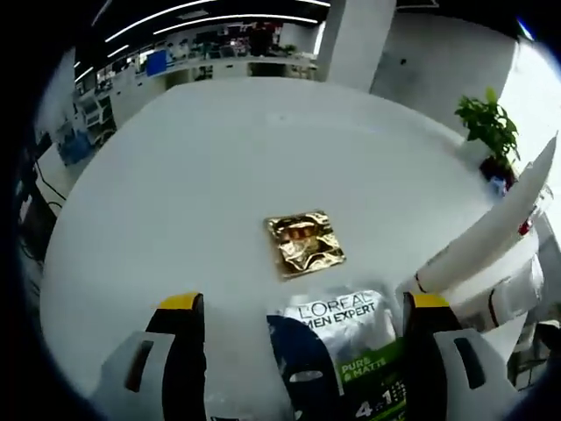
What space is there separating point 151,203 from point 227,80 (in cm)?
72.6

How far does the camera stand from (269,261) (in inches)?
6.13

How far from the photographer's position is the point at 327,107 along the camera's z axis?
17.78 inches

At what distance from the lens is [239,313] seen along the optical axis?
123 mm

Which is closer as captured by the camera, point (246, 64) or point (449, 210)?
point (449, 210)

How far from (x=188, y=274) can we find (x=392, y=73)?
131.89 inches

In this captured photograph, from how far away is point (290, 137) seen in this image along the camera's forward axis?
0.30 m

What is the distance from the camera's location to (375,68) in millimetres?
1810

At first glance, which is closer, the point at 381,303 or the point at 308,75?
the point at 381,303

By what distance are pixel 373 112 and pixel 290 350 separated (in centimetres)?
67.3

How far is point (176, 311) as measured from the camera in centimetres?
7.2

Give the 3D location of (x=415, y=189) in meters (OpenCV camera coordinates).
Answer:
(0.197, -0.044, 0.267)

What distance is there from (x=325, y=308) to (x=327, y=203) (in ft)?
0.38

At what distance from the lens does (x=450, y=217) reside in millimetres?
245

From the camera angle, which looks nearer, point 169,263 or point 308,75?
point 169,263

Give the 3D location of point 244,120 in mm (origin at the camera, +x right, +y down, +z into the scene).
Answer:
(-107, -188, 321)

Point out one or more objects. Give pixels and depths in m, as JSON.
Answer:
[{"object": "gold foil sachet", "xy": [304, 243], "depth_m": 0.171}]

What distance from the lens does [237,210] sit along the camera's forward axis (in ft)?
0.60
